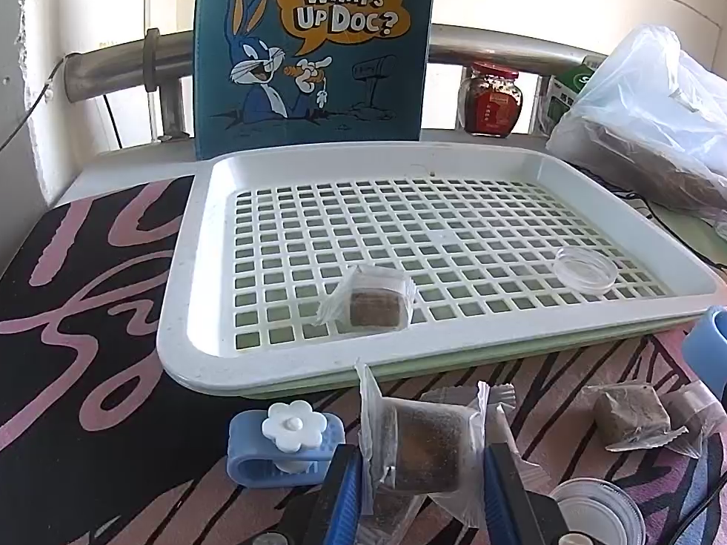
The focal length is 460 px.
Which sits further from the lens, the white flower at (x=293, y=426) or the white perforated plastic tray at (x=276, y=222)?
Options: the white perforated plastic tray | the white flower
the white perforated plastic tray
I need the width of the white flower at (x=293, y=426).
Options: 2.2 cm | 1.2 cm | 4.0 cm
2.2 cm
